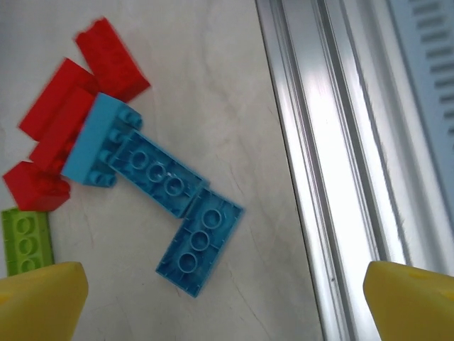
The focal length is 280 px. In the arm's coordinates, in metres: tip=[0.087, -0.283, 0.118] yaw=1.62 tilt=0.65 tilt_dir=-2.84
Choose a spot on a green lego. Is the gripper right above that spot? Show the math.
Green lego: pixel (29, 252)
Going straight down, the gripper lands at: (252, 247)
Error right in the picture: about -0.166 m
Error up in the picture: about -0.005 m
Picture right, in the arm's axes = (cos(yaw), sin(yaw)) = (cos(1.62), sin(1.62)) = (-0.049, 0.999)
Picture up, in the arm's axes = (-sin(yaw), cos(yaw)) = (-0.999, -0.049)
Move = error right * picture right + error up * picture up = -0.166 * (-0.049, 0.999) + (-0.005) * (-0.999, -0.049) = (0.013, -0.166) m
New position = tip + move = (0.087, -0.283) + (0.013, -0.166) = (0.100, -0.449) m
Length of the move = sqrt(0.013^2 + (-0.166)^2) = 0.167 m
Lined up (within 0.02 m)? 0.167 >= 0.02, so no
